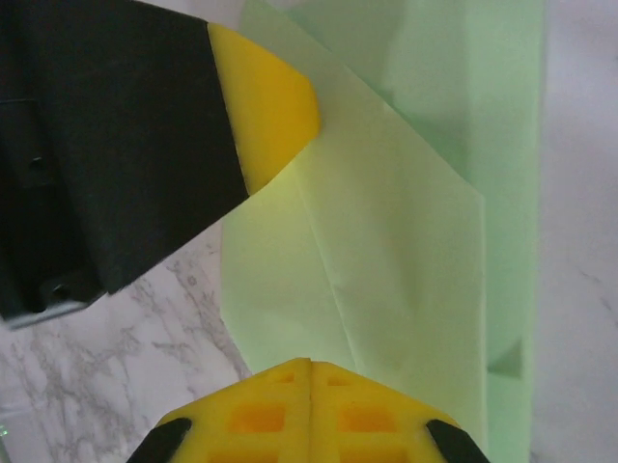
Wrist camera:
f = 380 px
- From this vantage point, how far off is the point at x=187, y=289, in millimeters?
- 150 millimeters
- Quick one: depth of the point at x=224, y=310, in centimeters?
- 13.8 centimeters
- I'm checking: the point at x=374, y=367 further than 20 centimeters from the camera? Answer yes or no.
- no
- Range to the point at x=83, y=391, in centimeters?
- 21.0 centimeters
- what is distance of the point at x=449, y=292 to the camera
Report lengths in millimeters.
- 89 millimeters
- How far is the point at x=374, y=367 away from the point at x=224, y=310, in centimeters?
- 6.1 centimeters
